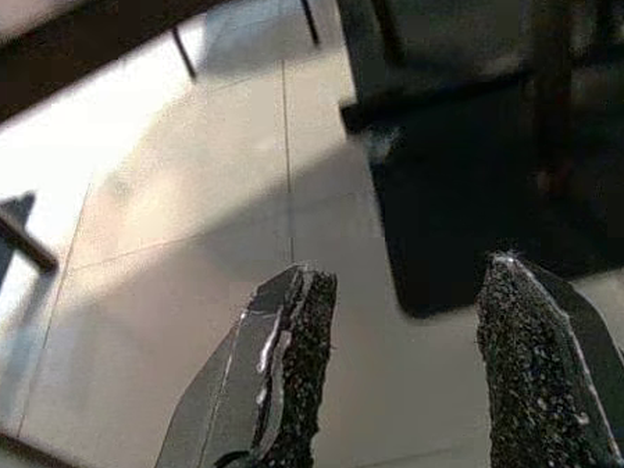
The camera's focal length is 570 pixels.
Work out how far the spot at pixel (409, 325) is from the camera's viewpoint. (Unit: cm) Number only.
95.6

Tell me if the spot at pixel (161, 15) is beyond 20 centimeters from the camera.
yes

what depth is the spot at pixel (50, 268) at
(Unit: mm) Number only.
1364

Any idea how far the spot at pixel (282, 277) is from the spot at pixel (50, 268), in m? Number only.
1.403

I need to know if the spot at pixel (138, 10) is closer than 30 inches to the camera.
yes

